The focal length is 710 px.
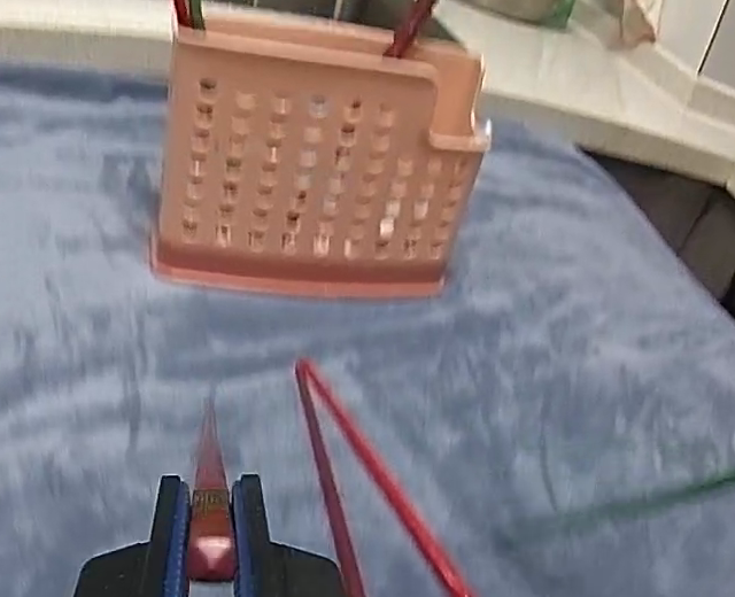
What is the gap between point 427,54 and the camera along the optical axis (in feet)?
1.354

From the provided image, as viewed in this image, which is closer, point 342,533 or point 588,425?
point 342,533

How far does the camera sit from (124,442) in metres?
0.294

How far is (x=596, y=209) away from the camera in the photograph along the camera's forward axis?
25.04 inches

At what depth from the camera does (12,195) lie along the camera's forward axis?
413 millimetres

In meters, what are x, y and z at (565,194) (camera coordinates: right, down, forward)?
(0.186, -0.095, 0.635)

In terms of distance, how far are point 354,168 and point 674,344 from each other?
27.7cm

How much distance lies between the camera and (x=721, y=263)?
88.6 cm

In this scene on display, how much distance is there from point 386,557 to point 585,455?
144mm

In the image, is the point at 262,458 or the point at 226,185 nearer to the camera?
the point at 262,458

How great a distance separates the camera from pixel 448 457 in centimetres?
34.7

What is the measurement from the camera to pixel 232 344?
36.6 centimetres

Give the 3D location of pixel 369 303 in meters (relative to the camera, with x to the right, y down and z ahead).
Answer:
(0.001, 0.003, 0.422)

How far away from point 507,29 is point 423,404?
0.748m

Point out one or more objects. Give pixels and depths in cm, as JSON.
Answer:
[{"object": "green chopstick", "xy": [714, 480], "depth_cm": 38.4}, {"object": "basket", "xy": [312, 164], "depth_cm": 37.3}, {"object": "dark red chopstick", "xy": [211, 509], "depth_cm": 11.6}]

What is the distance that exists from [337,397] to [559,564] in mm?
141

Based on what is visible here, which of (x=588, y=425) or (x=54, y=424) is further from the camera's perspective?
(x=588, y=425)

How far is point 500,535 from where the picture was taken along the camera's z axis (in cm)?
31.9
